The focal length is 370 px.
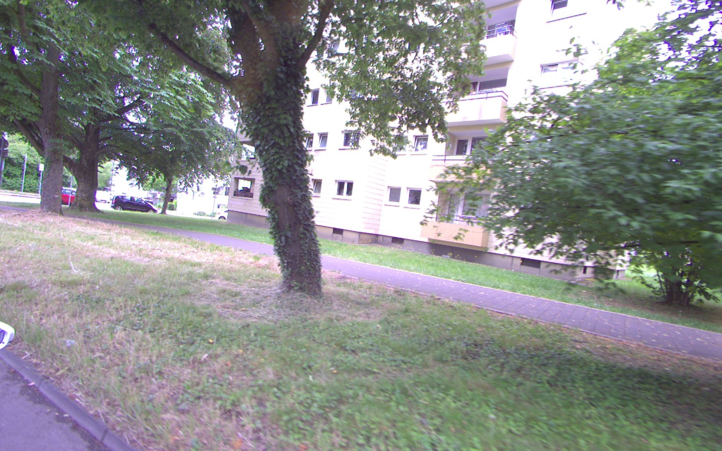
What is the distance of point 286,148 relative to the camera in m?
5.03

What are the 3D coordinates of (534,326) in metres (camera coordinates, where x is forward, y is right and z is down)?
(5.96, 2.77, 1.40)

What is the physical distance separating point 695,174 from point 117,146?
2923cm

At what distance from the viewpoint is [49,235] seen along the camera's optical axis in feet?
29.5

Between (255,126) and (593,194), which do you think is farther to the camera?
(255,126)

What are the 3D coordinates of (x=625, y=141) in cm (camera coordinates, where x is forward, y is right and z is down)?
(278, 197, -68)

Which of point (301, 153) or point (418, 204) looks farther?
point (418, 204)

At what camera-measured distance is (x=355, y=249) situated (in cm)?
1638

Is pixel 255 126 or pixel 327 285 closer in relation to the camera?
pixel 255 126

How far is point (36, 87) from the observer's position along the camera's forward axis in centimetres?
1445

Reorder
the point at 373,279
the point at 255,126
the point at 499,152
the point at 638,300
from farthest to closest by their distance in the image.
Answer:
the point at 638,300 → the point at 373,279 → the point at 255,126 → the point at 499,152

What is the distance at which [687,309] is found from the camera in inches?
392

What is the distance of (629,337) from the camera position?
5.89m

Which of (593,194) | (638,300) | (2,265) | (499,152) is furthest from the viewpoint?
(638,300)

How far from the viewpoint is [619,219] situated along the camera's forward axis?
2514 mm

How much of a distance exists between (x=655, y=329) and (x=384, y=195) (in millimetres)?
14694

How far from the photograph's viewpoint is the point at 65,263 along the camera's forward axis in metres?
6.00

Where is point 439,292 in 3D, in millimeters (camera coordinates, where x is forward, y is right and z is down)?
(7860, 1636, 1154)

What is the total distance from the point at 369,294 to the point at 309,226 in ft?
7.14

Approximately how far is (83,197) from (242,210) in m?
9.21

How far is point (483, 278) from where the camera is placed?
442 inches

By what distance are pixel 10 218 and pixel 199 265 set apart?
8506 millimetres

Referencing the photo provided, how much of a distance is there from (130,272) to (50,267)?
1165 mm
